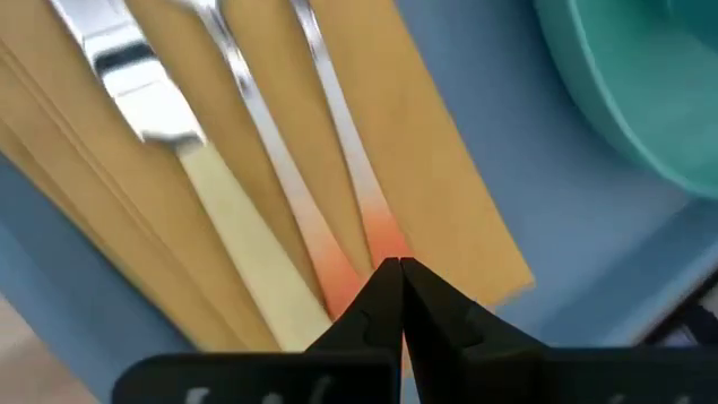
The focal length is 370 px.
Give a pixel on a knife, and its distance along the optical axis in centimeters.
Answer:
(146, 88), 10.7 centimeters

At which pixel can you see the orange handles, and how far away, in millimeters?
(377,237), 136 millimeters

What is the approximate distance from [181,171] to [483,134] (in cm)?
11.7

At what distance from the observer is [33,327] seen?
0.109m

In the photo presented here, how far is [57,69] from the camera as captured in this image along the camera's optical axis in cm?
10.3

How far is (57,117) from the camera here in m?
0.105

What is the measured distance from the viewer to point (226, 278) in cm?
12.3

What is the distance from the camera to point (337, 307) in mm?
135

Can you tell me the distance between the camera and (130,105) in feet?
0.350

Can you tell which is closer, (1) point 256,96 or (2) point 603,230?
(1) point 256,96

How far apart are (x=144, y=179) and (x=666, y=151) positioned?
22.1 cm

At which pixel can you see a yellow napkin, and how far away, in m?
[439,146], 0.144 m

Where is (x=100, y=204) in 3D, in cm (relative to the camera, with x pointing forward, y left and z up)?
(11.2, 7.9, -0.1)

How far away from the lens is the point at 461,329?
0.208ft

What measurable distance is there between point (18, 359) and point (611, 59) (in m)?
0.245

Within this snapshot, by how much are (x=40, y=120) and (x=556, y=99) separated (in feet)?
0.628

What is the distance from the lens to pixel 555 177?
172mm

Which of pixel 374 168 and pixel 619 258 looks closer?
pixel 374 168

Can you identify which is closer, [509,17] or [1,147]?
[1,147]

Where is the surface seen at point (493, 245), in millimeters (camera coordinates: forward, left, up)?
(157, -58, -19)
